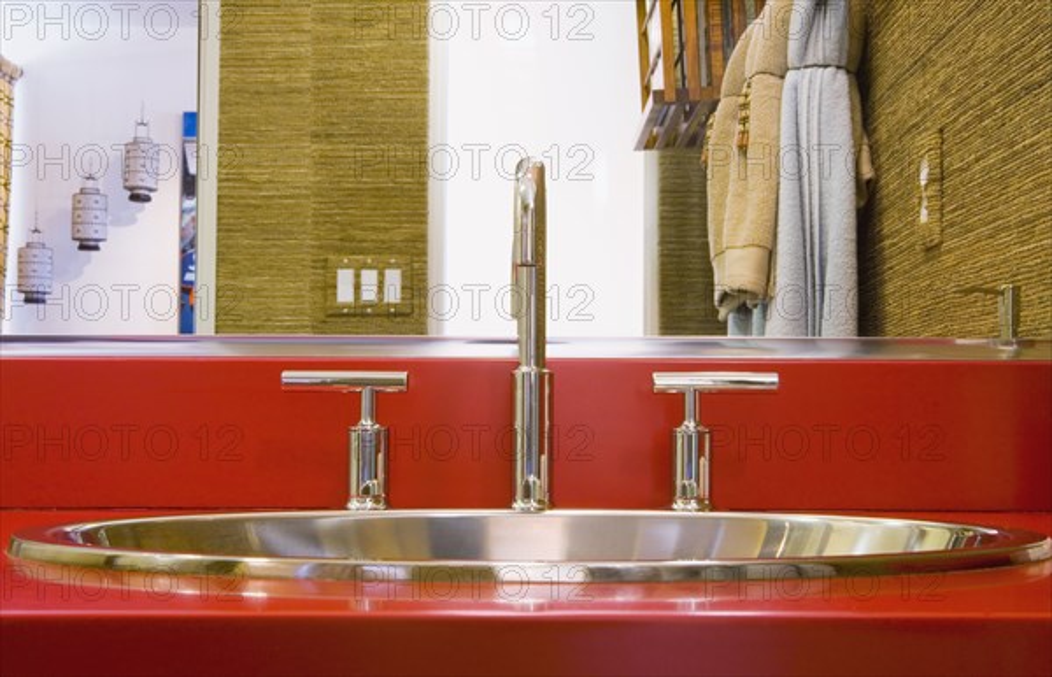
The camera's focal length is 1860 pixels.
Along the camera's viewing axis, the faucet handle located at <360, 432> is 1.2 meters out.
From the viewpoint of this photo, the chrome faucet located at <530, 341> is 1.2 meters away.
Relative to the camera, point <365, 467> sits at a depth of 1.2 meters.
The real-world distance between the chrome faucet located at <530, 341> and point <861, 169> is approximately 0.3 meters.
